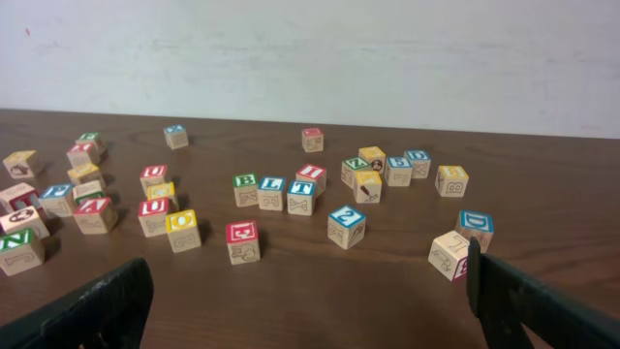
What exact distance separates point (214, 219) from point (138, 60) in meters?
0.431

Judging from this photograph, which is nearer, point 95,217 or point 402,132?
point 95,217

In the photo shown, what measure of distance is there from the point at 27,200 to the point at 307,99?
445 millimetres

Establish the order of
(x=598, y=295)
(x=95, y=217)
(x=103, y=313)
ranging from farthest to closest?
(x=95, y=217) > (x=598, y=295) > (x=103, y=313)

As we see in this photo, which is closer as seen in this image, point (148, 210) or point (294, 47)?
point (148, 210)

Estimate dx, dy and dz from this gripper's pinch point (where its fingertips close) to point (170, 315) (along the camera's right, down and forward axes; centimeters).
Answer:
(-11.8, 8.7, 17.4)

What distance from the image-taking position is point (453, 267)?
0.287 metres

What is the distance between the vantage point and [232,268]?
12.33 inches

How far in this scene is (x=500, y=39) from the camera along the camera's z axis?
0.507m

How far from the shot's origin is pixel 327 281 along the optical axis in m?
0.298

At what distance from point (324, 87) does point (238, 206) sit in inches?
11.94

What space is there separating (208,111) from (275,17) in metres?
0.231

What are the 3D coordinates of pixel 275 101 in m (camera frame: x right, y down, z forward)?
(-0.062, -0.141, 0.618)

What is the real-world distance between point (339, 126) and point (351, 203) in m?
0.246

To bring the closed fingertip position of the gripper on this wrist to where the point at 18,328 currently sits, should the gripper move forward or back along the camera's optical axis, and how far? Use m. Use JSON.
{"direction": "back", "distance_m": 0.039}

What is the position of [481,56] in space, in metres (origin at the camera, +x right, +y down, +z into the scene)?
(0.294, -0.196, 0.524)

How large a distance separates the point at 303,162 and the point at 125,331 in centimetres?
42.3

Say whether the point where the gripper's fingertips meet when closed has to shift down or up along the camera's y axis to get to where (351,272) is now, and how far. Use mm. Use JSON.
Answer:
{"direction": "down", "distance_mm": 63}

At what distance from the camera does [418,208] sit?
15.46 inches

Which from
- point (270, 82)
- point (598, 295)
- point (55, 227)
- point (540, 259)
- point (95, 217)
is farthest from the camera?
point (270, 82)

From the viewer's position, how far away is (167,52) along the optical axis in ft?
1.972

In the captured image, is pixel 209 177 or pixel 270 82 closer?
pixel 209 177

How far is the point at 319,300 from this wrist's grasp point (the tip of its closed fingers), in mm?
203

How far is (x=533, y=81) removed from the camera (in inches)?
20.93

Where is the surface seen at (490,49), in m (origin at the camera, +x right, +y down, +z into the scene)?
(0.305, -0.205, 0.518)

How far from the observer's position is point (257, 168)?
1.579ft

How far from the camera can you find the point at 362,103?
23.39 inches
